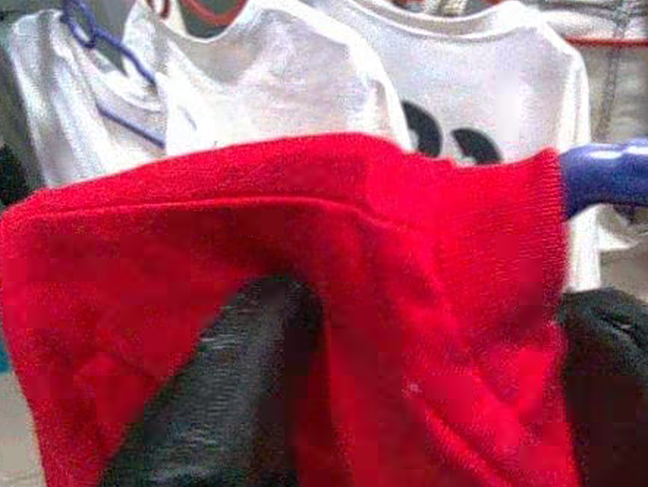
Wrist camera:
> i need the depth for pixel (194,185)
Around 99 mm
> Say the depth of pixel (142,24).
Around 504 mm
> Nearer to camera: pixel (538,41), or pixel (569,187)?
Pixel (569,187)
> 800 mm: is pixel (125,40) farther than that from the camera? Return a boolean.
False
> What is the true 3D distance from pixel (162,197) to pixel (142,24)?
Around 453 mm
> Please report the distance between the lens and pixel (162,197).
Around 101 mm
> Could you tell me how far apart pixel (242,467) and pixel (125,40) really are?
Around 511 mm
